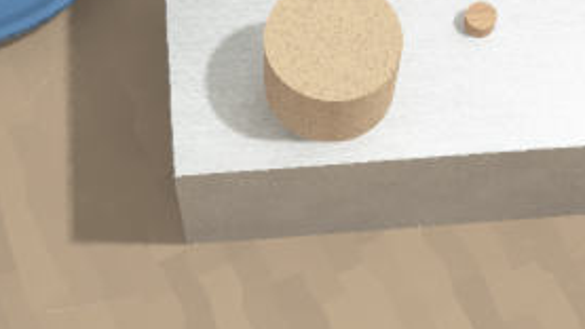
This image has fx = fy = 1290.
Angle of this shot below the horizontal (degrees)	68°
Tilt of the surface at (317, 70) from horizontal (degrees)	0°
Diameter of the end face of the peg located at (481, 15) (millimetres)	12 mm
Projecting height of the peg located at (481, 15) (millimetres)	7 mm
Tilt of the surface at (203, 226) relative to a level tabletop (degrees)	90°
